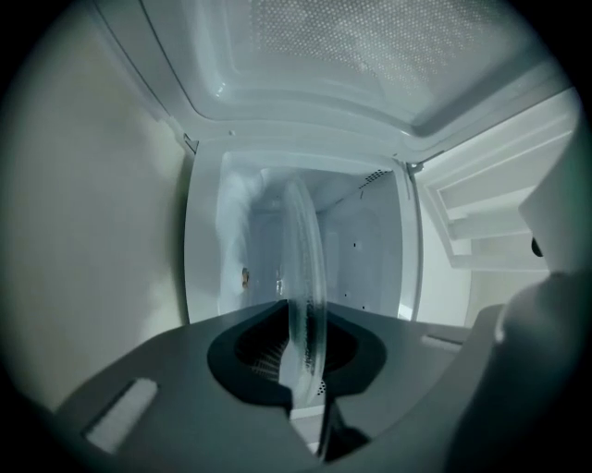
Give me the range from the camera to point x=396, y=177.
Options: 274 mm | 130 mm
130 mm
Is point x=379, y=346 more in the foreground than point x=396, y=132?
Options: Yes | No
Yes
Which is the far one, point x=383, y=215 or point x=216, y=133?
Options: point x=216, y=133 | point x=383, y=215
point x=383, y=215
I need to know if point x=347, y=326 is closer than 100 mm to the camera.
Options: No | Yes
Yes
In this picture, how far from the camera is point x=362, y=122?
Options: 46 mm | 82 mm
82 mm
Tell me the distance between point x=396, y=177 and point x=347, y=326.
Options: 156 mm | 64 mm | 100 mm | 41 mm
156 mm
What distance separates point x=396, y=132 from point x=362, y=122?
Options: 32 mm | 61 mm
32 mm
